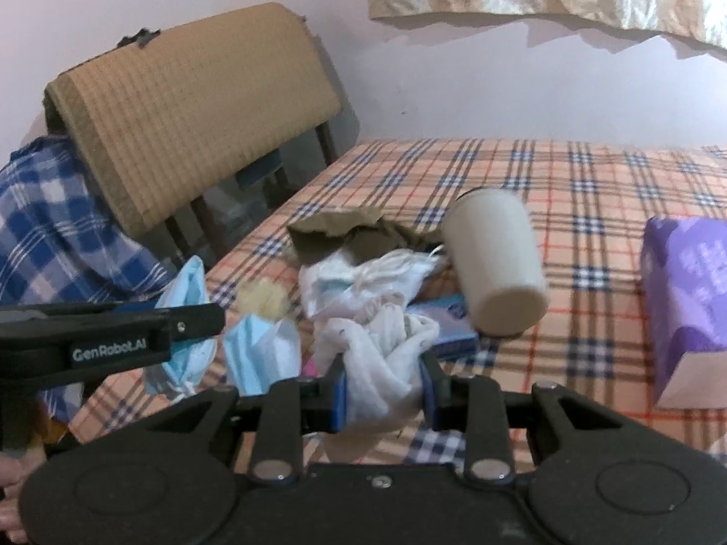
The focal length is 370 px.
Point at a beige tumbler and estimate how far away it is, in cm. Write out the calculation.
Position in the image: (489, 240)
Edges: (456, 273), (537, 249)
Size in the image = sqrt((537 - 456)^2 + (273 - 249)^2) = 84 px
Actual size ≈ 7.2 cm
Distance from the camera = focal length * actual size / size in the image = 370 * 7.2 / 84 = 31.7 cm
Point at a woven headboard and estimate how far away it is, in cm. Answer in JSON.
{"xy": [166, 118], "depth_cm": 72.6}
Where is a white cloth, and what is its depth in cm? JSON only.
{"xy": [383, 344], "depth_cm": 13.3}
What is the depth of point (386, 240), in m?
0.363
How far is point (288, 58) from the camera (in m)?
0.941
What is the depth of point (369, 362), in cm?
11.8
